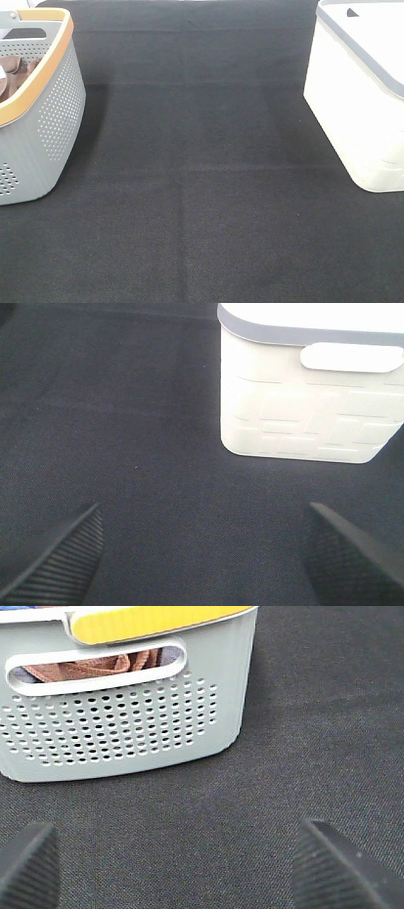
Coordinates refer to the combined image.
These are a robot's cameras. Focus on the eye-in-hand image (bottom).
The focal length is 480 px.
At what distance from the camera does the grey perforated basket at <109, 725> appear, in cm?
about 36.8 cm
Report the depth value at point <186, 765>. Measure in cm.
about 44.1 cm
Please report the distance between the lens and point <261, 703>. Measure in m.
about 0.486 m
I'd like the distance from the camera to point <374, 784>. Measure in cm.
about 42.8 cm
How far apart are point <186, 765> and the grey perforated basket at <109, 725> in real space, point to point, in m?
about 0.098 m
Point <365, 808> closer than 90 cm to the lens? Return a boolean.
true
